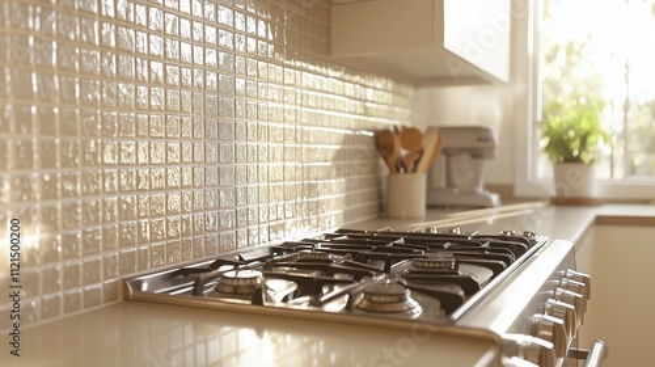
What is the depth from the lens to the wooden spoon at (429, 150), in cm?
210.7
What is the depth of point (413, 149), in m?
2.053
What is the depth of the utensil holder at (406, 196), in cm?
202.7
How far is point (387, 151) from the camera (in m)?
2.035
